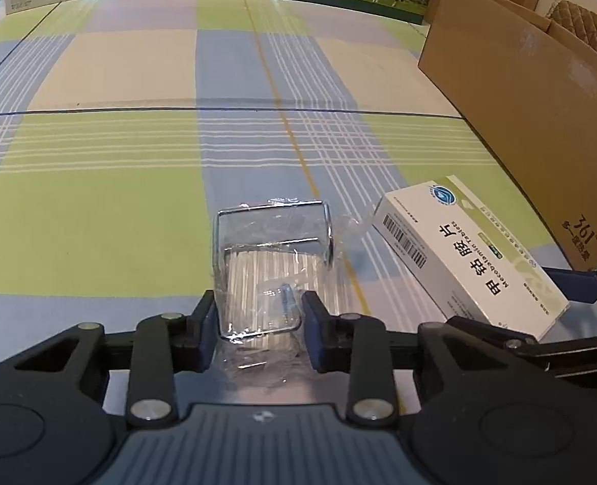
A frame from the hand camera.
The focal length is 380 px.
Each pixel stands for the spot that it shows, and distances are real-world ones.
(1) Distance from pixel (530, 459) to pixel (81, 316)? No need to be exact. Use a full sentence.
Solution: The vector from pixel (81, 316) to pixel (530, 459) has a length of 17 cm.
(2) Tell me: pixel (163, 367) or pixel (81, 316), which is nearer the camera? Use a full sentence.
Solution: Comparing pixel (163, 367) with pixel (81, 316), the nearer to the camera is pixel (163, 367).
(3) Which sits in front relative to the camera, pixel (67, 228) or pixel (530, 459)? Use a full sentence.
Solution: Between pixel (67, 228) and pixel (530, 459), the one that comes first in depth is pixel (530, 459).
